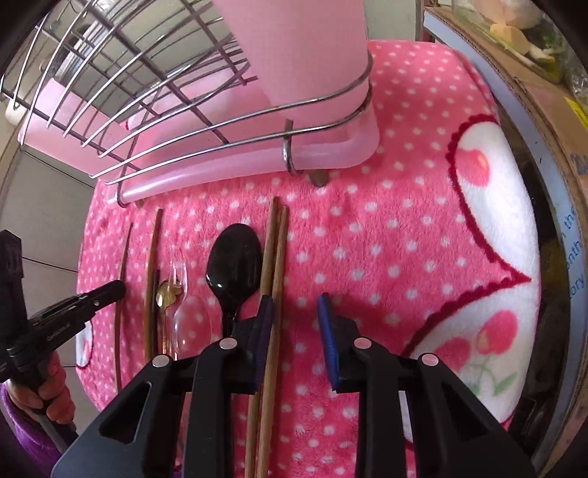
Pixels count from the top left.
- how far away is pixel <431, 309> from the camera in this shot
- Roughly 10.6 centimeters.
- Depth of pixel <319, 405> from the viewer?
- Estimated at 11.3 centimeters.
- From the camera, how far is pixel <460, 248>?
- Depth: 10.9 centimeters.
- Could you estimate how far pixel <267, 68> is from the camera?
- 7.5 centimeters, roughly.
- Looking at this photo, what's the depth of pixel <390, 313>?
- It's roughly 11.4 centimeters from the lens.
